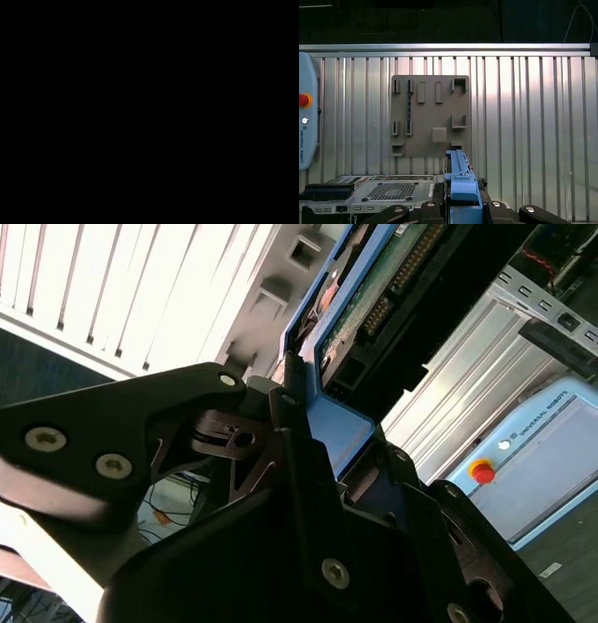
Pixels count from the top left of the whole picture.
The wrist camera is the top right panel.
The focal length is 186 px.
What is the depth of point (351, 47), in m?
0.497
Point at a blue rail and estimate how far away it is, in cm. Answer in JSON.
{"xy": [460, 179], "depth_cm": 14.4}
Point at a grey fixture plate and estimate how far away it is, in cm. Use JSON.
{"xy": [430, 116], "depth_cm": 48.9}
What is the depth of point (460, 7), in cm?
131.9
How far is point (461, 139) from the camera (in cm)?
49.1
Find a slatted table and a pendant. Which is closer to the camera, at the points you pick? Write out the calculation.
Slatted table: pixel (532, 116), depth ≈ 50.2 cm
Pendant: pixel (306, 126), depth ≈ 44.8 cm
Depths: 44.8 < 50.2
Answer: pendant
